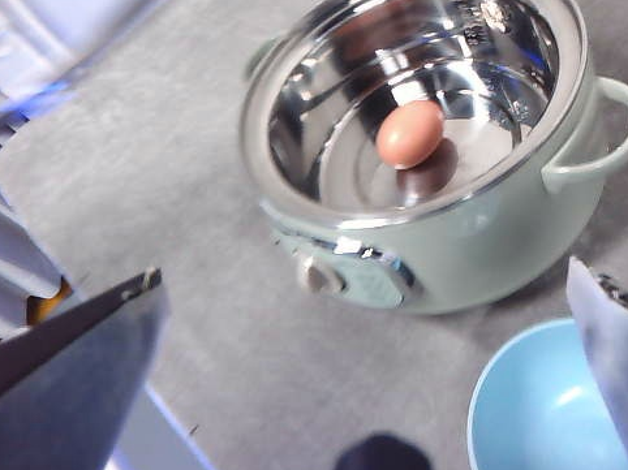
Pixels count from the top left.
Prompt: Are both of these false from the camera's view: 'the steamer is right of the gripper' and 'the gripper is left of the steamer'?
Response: no

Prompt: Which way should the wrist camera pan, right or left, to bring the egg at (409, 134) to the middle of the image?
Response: right

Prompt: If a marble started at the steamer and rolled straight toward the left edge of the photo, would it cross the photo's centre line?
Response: yes

